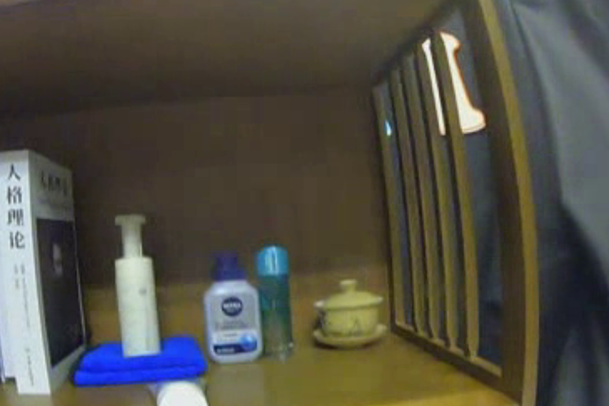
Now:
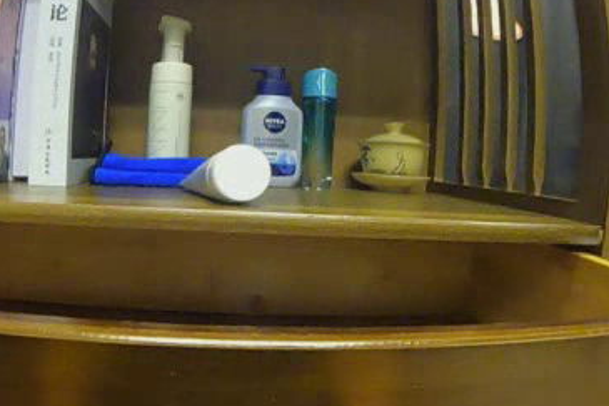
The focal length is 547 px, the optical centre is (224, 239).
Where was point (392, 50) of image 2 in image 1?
[344, 193]
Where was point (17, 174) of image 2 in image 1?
[8, 376]
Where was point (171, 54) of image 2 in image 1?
[130, 249]
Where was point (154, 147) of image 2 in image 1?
[127, 341]
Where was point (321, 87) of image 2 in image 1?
[271, 266]
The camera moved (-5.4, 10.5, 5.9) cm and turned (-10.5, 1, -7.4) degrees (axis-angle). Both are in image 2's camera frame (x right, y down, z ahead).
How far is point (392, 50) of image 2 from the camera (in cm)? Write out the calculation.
Match in image 1: (344, 193)
Lens distortion: too large to triangulate
Depth: about 62.0 cm
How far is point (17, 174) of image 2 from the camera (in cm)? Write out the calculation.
Match in image 1: (8, 376)
Lens distortion: too large to triangulate
Depth: about 49.0 cm
